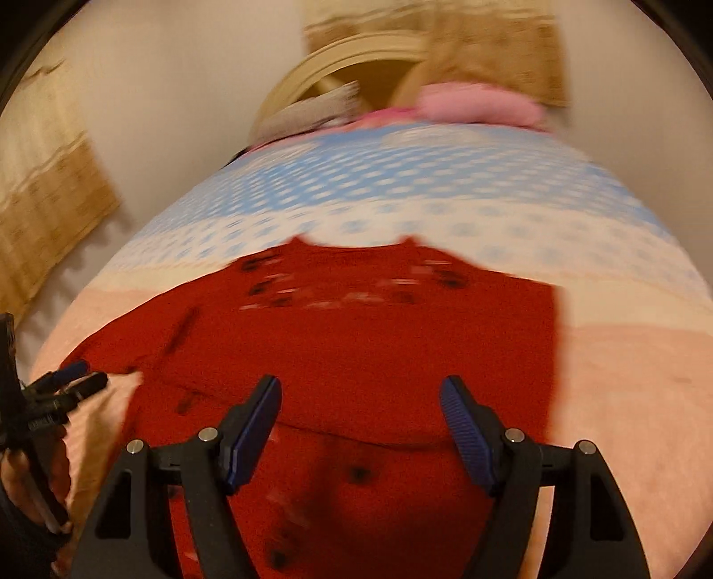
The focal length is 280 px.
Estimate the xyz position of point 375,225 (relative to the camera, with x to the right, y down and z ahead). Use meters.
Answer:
(0.024, -0.112, 0.363)

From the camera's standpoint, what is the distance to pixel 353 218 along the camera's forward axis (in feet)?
1.269

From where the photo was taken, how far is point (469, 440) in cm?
7.9

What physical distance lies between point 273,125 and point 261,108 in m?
0.398

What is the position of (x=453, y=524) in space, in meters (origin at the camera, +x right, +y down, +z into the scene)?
(0.054, 0.123, 0.114)

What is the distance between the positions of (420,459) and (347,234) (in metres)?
0.292

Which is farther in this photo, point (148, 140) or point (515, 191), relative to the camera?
point (148, 140)

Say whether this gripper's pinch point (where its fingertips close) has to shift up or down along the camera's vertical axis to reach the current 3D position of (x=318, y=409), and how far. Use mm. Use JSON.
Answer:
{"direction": "down", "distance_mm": 35}

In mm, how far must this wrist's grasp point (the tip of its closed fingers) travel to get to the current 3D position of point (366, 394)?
63

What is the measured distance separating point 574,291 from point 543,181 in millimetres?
319

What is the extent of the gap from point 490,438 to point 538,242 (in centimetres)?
30.0

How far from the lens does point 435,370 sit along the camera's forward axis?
0.627 feet

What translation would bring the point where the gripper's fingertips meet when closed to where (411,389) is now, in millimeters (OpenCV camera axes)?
(36, 19, 55)

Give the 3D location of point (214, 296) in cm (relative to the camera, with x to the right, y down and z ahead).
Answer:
(-18.1, -1.5, 31.6)

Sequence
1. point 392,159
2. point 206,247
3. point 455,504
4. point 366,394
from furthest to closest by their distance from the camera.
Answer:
point 392,159 → point 206,247 → point 366,394 → point 455,504

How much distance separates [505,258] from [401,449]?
22.9 centimetres

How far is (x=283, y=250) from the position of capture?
0.346 metres

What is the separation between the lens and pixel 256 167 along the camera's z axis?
2.835 feet

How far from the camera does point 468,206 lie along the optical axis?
358mm

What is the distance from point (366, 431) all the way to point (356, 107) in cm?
163.0

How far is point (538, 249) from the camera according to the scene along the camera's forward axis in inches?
10.67

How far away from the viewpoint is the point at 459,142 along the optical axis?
25.26 inches

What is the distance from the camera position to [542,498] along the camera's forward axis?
112 mm

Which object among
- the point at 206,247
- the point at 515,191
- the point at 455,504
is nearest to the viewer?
the point at 455,504

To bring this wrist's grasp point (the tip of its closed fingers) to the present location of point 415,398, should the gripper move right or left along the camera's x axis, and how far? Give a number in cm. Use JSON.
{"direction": "right", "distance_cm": 3.8}

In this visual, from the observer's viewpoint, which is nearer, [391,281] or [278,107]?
[391,281]

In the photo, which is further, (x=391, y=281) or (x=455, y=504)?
(x=391, y=281)
